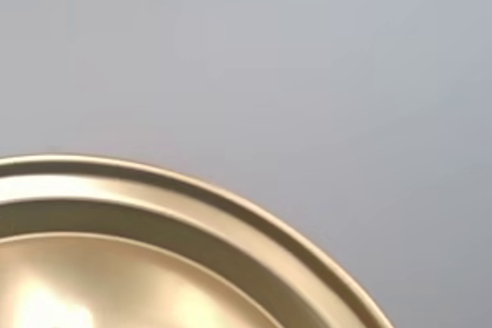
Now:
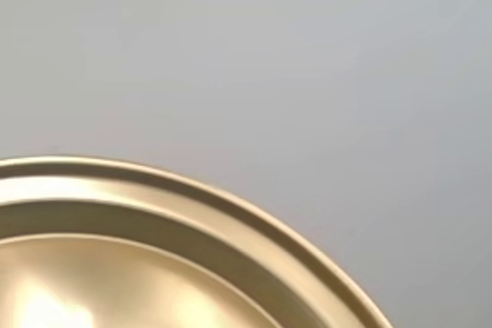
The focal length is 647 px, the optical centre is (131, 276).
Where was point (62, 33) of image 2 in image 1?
[61, 33]
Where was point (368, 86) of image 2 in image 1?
[368, 86]
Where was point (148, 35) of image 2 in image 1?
[147, 35]
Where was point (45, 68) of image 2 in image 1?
[45, 68]
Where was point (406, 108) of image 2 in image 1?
[406, 107]
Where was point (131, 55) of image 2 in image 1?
[131, 54]
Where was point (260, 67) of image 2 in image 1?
[260, 66]
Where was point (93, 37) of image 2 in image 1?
[93, 36]
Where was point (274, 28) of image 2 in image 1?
[273, 28]
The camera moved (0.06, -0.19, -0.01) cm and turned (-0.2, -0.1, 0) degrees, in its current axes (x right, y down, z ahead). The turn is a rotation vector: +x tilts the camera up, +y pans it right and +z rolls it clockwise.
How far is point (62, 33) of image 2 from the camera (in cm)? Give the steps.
In image 1: (61, 33)
Lens distortion: small
With the camera's turn undone = (61, 33) rotated by (0.2, 0.1, 0) degrees = (62, 30)
Parallax in y = 30 - 33 = -3 px, too small to triangulate
Estimated depth ≈ 41.7 cm
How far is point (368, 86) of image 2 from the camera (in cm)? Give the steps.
In image 1: (368, 86)
Lens distortion: small
With the camera's turn undone = (368, 86) rotated by (0.2, 0.1, 0) degrees = (370, 83)
Parallax in y = 83 - 86 = -3 px, too small to triangulate
Estimated depth ≈ 40.4 cm
